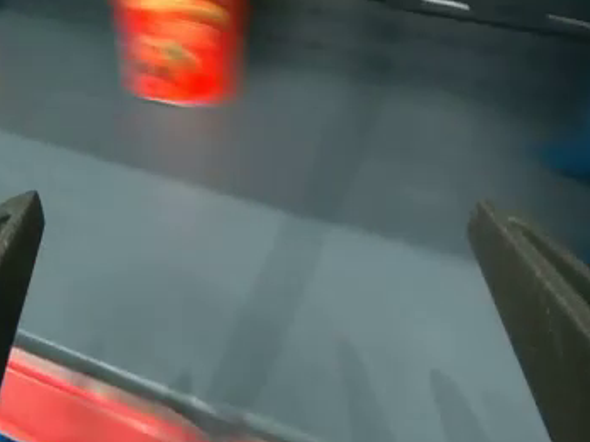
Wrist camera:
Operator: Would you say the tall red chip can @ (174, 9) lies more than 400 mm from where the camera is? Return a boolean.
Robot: false
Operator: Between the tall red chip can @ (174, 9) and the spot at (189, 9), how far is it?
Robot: 8 mm
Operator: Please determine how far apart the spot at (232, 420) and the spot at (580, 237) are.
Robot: 193 mm
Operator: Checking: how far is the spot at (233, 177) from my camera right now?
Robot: 300 mm
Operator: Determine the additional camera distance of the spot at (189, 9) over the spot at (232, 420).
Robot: 92 mm
